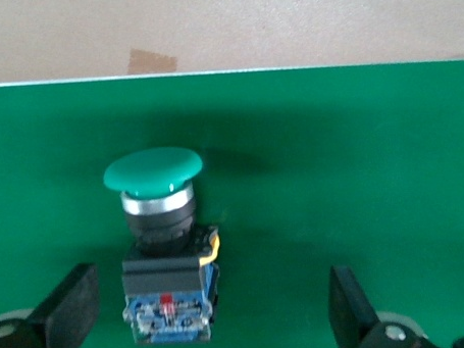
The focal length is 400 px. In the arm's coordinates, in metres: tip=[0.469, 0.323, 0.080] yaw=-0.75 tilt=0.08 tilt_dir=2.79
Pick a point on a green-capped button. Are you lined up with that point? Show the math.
Green-capped button: pixel (163, 253)
Spot straight below the gripper: (218, 272)
Gap right in the picture ~ -0.020 m
Gap up in the picture ~ 0.013 m
Picture right, in the arm's axes = (cos(yaw), sin(yaw)) = (cos(-0.75), sin(-0.75)) = (0.732, -0.682)
Picture up, in the arm's axes = (-sin(yaw), cos(yaw)) = (0.682, 0.732)
Move = gap right * picture right + gap up * picture up = -0.020 * (0.732, -0.682) + 0.013 * (0.682, 0.732) = (-0.006, 0.023) m
Goal = tip + move = (0.469, 0.323) + (-0.006, 0.023) = (0.463, 0.346) m
Distance to move = sqrt((-0.006)**2 + 0.023**2) = 0.024 m
Lined up (within 0.02 m)? 0.024 >= 0.02, so no
